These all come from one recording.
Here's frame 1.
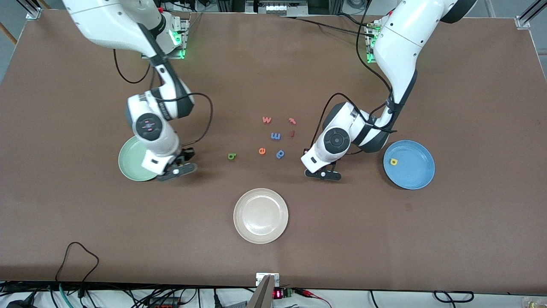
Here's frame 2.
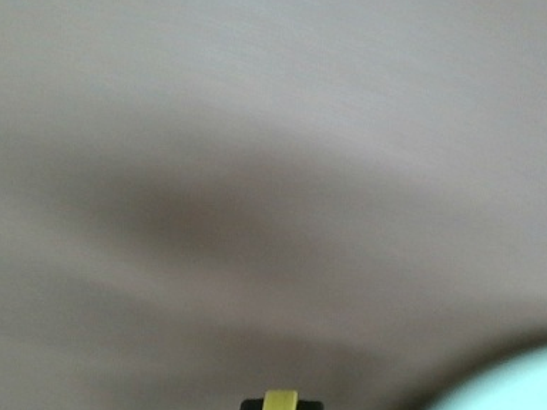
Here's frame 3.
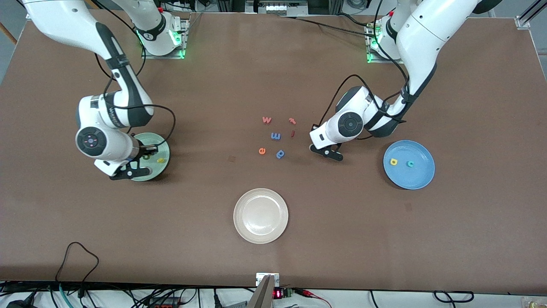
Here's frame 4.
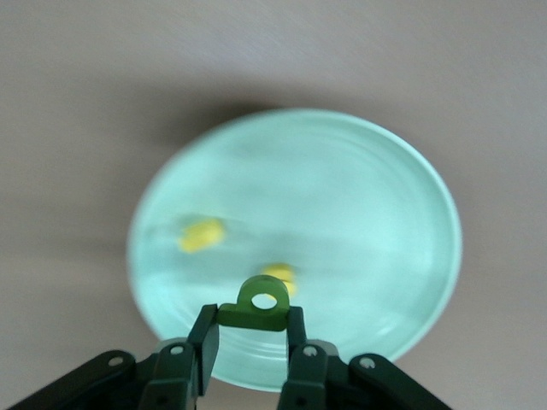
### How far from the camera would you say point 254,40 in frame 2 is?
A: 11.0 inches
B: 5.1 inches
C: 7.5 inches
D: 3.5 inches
C

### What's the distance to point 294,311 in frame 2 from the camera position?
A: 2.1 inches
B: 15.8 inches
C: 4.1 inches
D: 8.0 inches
D

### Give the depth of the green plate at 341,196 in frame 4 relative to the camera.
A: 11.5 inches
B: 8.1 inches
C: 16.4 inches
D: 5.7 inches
B

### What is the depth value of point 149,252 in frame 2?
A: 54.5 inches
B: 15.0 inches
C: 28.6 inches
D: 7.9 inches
D

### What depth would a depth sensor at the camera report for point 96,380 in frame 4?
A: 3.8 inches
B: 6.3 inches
A

